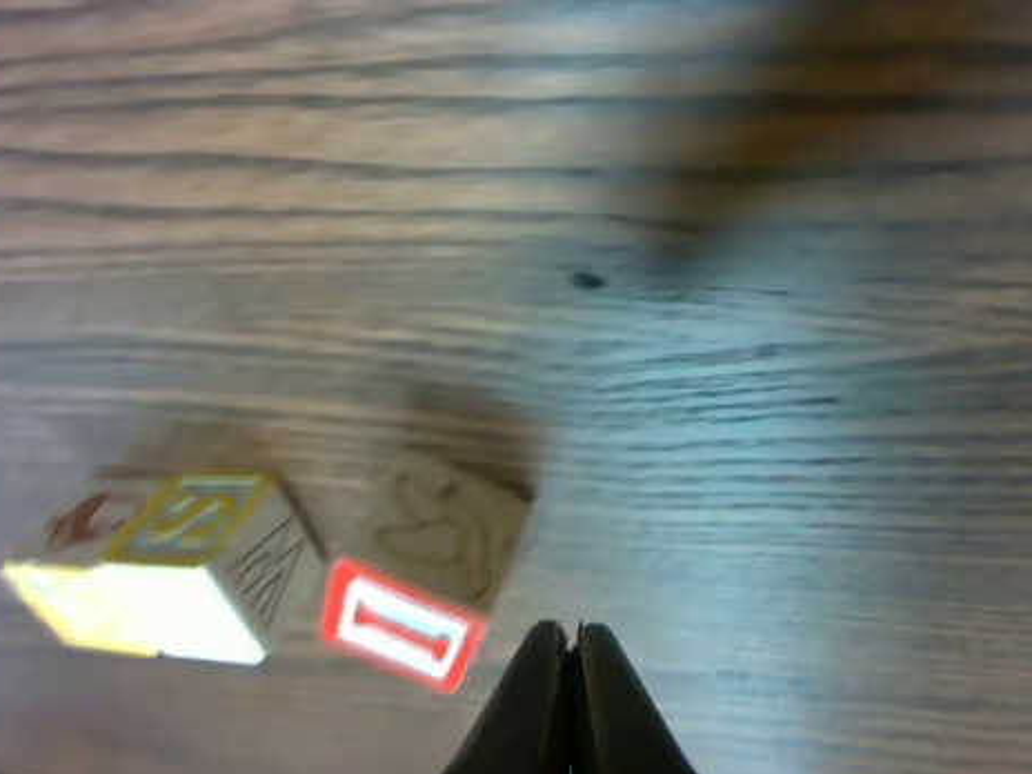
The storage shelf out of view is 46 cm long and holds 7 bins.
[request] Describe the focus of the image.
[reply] Blurry and soft
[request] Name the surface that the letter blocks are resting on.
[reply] A wood-grained surface
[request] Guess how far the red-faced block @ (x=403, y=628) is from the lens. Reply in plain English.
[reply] 13 centimetres, roughly.
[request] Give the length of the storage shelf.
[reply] 46 cm
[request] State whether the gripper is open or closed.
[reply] The gripper looks closed, with its tips nearly touching.
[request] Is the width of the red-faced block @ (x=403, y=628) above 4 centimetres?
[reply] No.
